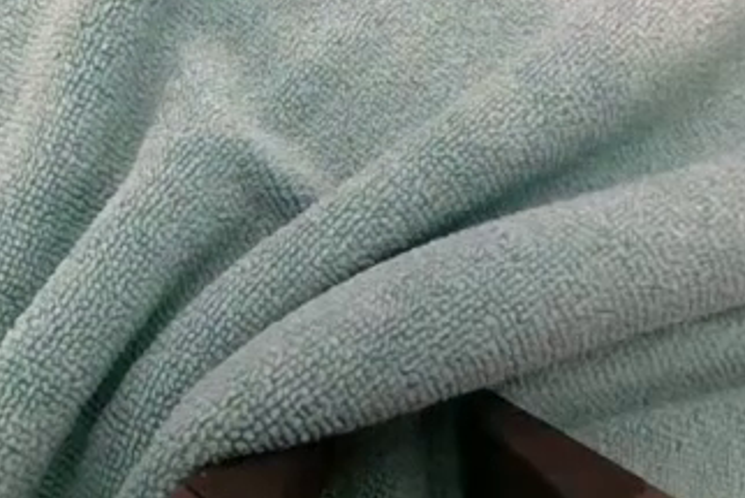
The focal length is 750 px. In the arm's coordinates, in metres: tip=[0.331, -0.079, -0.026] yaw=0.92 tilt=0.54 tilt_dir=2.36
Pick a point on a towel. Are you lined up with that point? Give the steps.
Towel: pixel (343, 179)
Where the gripper would land: (394, 431)
Gap right in the picture ≈ -0.009 m
Gap up in the picture ≈ 0.036 m
Picture right, in the arm's axes = (cos(yaw), sin(yaw)) = (cos(0.92), sin(0.92)) = (0.606, 0.796)
Picture up, in the arm's axes = (-sin(yaw), cos(yaw)) = (-0.796, 0.606)
Move = gap right × picture right + gap up × picture up = -0.009 × (0.606, 0.796) + 0.036 × (-0.796, 0.606) = (-0.034, 0.015) m
Goal = tip + move = (0.331, -0.079) + (-0.034, 0.015) = (0.297, -0.064) m
Distance to move = √((-0.034)² + 0.015²) = 0.037 m
Lined up (within 0.02 m)? 0.037 ≥ 0.02, so no
